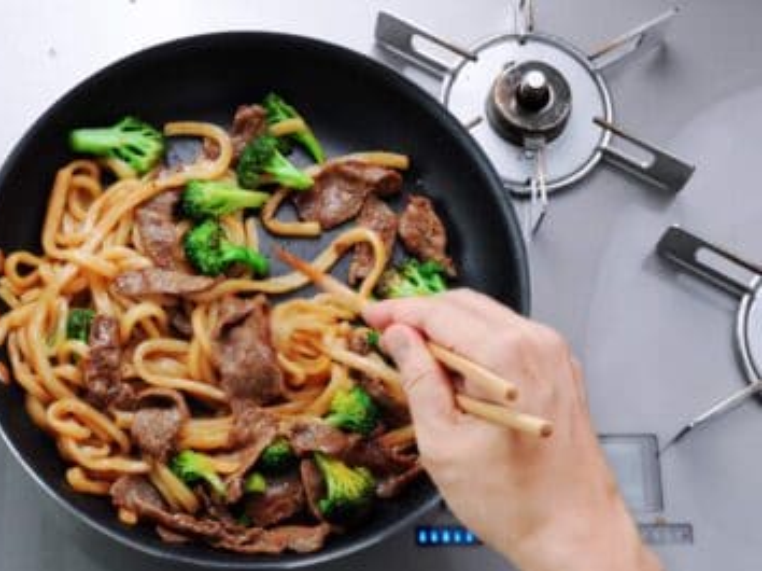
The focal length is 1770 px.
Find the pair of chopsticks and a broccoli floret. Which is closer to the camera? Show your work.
Pair of chopsticks: at (444, 358), depth: about 83.0 cm
Broccoli floret: at (121, 143), depth: about 100.4 cm
Comparison: 83.0 < 100.4
Answer: pair of chopsticks
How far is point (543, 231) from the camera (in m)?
1.050
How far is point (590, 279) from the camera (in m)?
1.046
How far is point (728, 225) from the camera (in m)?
1.056
